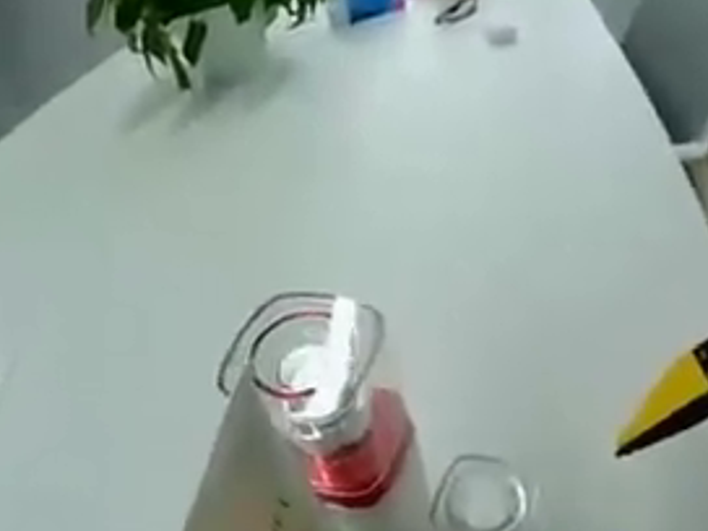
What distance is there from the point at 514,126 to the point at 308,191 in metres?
0.226

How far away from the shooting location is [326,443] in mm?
138

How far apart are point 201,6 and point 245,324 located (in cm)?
54.7

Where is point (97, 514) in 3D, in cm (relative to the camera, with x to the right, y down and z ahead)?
(-16.5, 14.7, 28.9)

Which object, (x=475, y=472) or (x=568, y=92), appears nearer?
(x=475, y=472)

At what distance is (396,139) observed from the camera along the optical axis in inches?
22.21

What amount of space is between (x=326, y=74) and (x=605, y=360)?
1.990 ft

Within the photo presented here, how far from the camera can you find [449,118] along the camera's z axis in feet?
1.919

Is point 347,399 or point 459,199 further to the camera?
point 459,199

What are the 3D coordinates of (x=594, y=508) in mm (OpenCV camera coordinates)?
(117, 122, 235)

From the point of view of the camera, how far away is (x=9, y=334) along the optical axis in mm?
448

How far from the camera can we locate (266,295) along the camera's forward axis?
16.13 inches

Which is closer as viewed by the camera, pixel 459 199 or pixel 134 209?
pixel 459 199

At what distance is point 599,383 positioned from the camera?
0.955 ft

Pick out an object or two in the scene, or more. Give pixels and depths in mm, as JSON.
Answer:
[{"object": "red collar", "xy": [363, 467], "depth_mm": 143}, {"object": "white table", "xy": [126, 357], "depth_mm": 389}]

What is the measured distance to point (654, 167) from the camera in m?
0.449

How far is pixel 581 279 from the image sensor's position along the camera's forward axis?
1.176 feet

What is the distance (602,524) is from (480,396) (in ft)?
0.339
